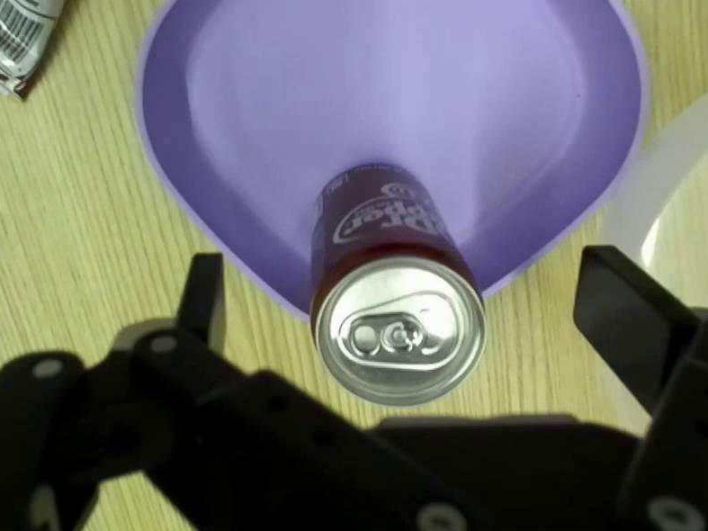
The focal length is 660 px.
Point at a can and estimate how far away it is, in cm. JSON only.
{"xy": [398, 304], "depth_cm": 20.5}
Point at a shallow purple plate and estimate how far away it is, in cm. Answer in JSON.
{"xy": [393, 27], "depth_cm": 28.2}
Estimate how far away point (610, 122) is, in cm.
27.5
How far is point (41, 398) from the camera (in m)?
0.098
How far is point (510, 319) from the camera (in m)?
0.324
